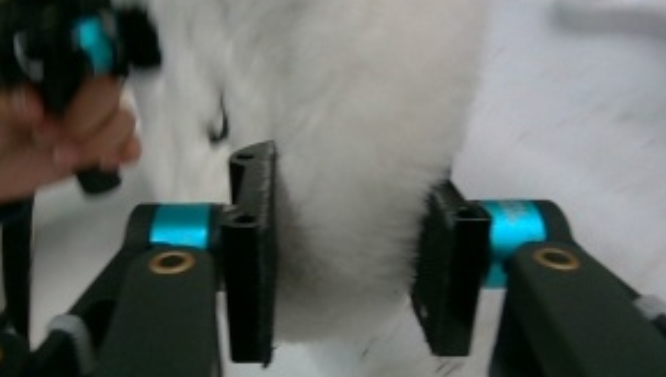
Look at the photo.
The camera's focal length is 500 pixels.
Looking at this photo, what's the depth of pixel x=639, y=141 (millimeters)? 213 mm
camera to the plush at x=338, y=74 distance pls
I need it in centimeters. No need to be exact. 10 cm
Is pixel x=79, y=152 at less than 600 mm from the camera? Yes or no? yes
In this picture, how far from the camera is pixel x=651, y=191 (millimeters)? 194 mm
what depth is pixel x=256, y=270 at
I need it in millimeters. 84 mm
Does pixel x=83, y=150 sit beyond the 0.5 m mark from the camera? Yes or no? no
